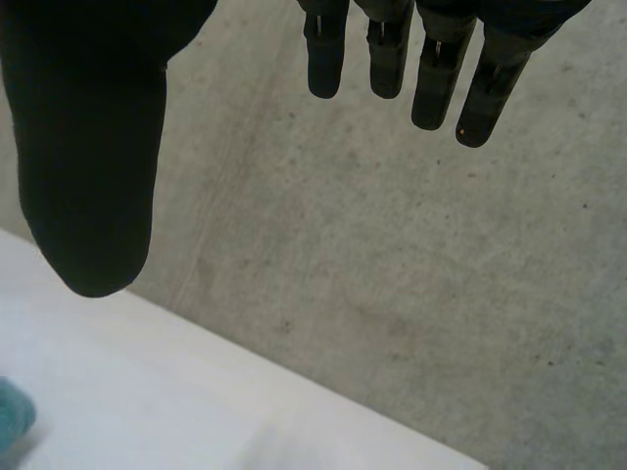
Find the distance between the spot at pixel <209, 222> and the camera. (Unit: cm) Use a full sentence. From where the picture was taken, the spot at pixel <209, 222> is about 72 cm away.
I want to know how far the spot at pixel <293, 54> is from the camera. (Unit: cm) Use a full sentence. Seen from the camera, the spot at pixel <293, 54> lies at a depth of 67 cm.
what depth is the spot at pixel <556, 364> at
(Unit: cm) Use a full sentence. The distance between the lens and the spot at pixel <556, 364> is 63 cm.
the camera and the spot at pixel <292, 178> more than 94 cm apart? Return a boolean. false
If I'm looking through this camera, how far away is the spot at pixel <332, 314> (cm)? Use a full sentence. The camera is separated from the spot at pixel <332, 314> by 69 cm.
